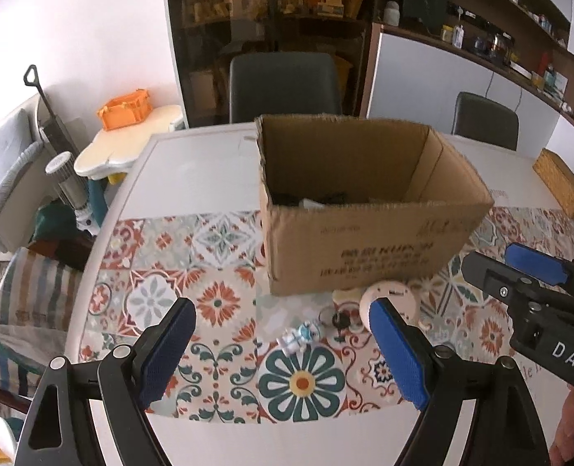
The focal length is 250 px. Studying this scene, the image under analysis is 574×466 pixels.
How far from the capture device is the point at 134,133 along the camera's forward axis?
1.07 metres

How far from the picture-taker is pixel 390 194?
38.1 cm

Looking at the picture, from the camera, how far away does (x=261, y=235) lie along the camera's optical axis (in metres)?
0.36

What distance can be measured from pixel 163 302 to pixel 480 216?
1.250ft

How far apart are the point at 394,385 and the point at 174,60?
49.13 inches

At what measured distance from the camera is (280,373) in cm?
24.0

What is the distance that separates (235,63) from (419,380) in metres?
0.91

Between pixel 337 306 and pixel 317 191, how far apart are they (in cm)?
16.4

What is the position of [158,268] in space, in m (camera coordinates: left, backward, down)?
(0.179, -0.317, 0.049)

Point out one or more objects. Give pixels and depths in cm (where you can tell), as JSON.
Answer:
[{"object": "white table", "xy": [203, 167], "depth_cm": 45.9}, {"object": "orange crate", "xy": [125, 110], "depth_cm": 105.3}, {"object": "small blue-white figurine", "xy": [299, 336], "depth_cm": 24.7}, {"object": "open cardboard box", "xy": [367, 241], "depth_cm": 21.7}, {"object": "woven box", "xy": [561, 184]}]

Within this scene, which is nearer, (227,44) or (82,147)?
(227,44)

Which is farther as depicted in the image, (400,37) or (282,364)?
(400,37)

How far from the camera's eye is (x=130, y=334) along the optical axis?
0.25 m

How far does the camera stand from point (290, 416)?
0.688ft

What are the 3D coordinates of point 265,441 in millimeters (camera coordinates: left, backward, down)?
(21, -191, 211)

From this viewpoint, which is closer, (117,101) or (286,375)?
(286,375)

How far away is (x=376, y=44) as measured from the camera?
2.523ft

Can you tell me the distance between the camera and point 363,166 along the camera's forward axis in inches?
13.05
